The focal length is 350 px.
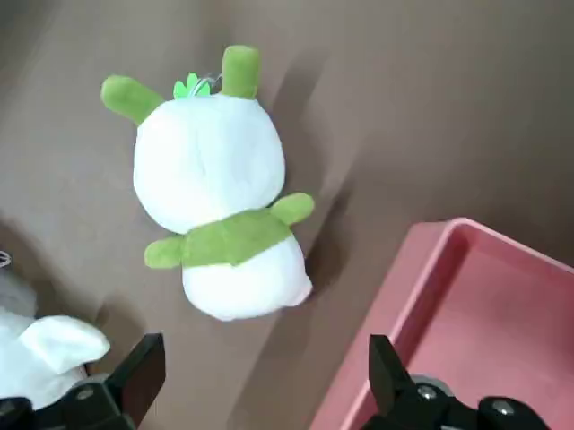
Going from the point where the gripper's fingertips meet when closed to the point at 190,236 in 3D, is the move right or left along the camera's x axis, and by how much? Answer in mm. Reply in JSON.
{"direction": "left", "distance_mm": 73}

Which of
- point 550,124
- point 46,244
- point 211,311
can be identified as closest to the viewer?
point 211,311

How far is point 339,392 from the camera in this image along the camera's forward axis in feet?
1.06

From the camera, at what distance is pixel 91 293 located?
0.38 metres

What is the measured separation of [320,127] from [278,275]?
0.534 feet

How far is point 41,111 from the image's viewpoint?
1.211ft

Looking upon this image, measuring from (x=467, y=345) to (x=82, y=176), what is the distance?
44.6 cm

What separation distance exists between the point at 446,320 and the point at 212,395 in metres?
0.26

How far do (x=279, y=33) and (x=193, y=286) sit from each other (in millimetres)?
266

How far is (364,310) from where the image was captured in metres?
0.36

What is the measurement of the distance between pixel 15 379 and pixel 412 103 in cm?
45.2

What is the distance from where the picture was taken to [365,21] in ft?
1.16

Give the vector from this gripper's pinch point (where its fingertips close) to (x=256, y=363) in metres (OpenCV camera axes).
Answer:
(-0.025, 0.103, 0.215)

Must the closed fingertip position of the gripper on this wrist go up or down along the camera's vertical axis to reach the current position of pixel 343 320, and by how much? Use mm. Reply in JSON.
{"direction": "down", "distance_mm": 54}

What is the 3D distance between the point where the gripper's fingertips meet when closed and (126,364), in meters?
0.06

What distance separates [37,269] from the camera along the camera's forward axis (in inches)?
14.84

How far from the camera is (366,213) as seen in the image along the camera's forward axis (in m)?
0.36

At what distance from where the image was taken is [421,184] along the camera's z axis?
35.6cm

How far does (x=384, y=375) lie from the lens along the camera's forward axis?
113mm

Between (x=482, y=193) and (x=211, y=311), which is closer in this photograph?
(x=211, y=311)

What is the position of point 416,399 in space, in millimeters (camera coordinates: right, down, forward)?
(34, 49, 93)

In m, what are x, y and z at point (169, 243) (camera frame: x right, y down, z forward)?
(-0.105, 0.024, 0.307)

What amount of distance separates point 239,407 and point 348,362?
0.431ft

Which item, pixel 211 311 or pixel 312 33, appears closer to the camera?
pixel 211 311

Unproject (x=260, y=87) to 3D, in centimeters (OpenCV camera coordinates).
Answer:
(-2.9, -13.4, 35.9)

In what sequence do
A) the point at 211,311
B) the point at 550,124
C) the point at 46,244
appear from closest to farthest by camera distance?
the point at 211,311 < the point at 550,124 < the point at 46,244
